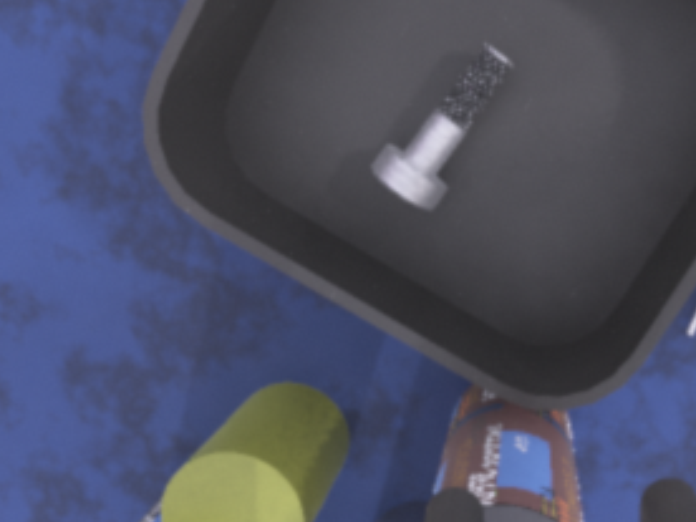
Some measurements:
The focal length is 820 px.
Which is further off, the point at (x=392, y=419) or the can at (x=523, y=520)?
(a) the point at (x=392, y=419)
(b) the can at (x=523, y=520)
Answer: a
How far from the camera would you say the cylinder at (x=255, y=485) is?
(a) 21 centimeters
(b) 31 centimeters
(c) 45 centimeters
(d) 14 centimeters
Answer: b
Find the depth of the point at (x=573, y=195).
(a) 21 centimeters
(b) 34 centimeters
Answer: b
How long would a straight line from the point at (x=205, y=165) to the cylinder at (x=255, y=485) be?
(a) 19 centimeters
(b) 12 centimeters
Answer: b
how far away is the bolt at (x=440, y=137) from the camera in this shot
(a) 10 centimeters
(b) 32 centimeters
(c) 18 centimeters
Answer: b
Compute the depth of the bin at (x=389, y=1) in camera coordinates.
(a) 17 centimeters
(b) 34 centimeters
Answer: b
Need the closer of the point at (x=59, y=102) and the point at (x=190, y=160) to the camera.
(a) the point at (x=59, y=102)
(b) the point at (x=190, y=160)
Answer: b
